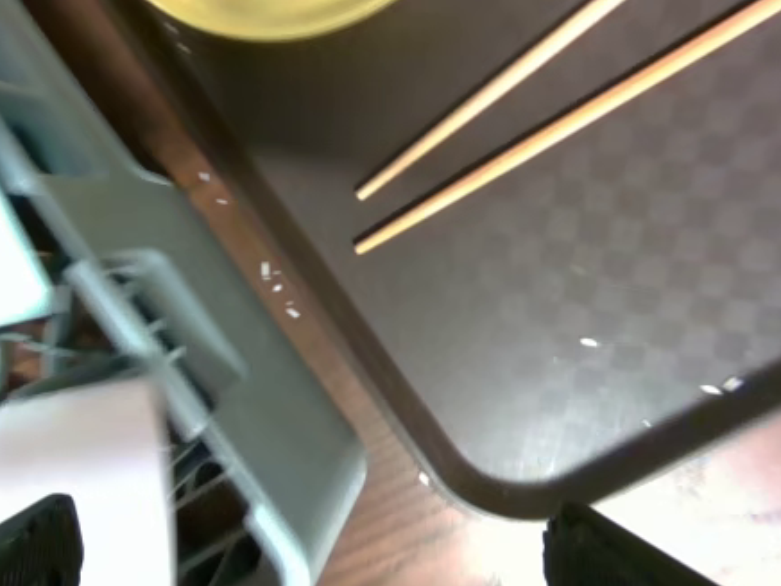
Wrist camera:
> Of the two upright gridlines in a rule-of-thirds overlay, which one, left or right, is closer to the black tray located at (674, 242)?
right
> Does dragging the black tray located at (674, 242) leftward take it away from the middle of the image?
no
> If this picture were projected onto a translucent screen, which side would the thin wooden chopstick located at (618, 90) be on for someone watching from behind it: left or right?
left
